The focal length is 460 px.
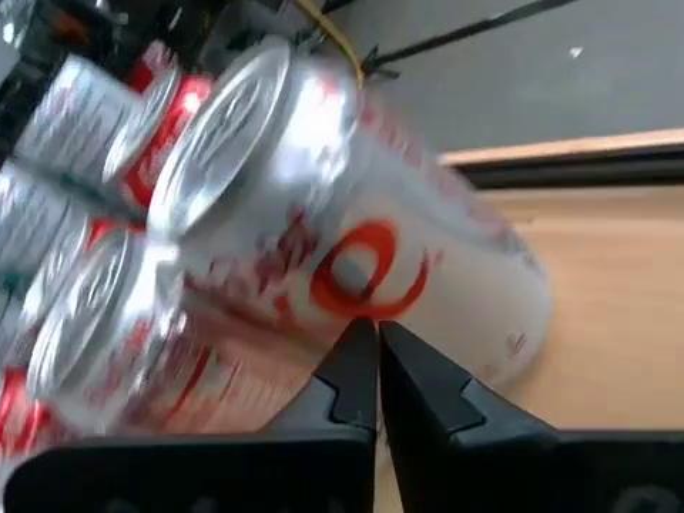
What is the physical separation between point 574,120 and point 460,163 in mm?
1171

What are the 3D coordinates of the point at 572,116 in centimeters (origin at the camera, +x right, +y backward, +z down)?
(68.8, -137.6, -42.0)

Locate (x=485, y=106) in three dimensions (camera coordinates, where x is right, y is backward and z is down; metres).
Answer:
(0.511, -1.647, -0.536)

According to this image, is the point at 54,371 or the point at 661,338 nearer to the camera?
the point at 54,371

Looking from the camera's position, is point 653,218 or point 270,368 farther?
point 653,218

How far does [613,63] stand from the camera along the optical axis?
1.350 meters

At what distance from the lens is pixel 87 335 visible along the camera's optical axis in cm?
11.3

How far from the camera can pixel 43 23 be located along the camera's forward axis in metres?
2.158

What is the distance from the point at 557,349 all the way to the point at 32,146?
12.33 inches

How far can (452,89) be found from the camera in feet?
5.937

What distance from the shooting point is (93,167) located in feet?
0.703

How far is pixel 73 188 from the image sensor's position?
0.218 m

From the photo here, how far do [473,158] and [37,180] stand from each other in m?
0.316

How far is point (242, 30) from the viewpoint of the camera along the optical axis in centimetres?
286.2

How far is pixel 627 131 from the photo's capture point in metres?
1.230

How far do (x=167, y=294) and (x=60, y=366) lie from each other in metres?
0.032

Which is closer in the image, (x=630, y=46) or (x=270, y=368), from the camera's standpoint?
(x=270, y=368)
